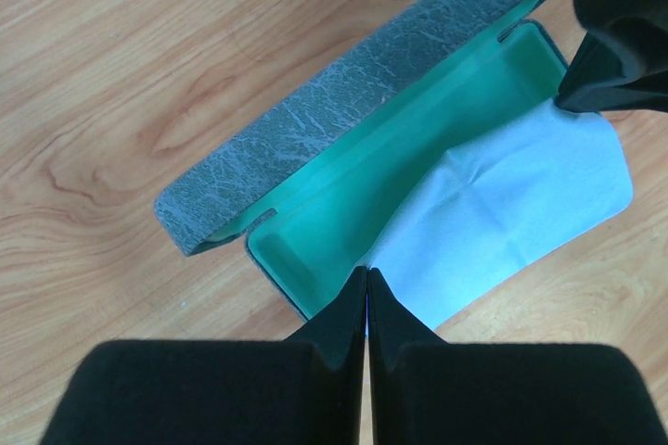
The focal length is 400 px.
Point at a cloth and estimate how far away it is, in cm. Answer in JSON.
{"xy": [513, 204], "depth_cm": 17.5}
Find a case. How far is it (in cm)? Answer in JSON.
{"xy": [338, 120], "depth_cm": 10.0}
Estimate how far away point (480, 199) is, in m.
0.174
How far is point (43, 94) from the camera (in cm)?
16.6
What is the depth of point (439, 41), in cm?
10.2
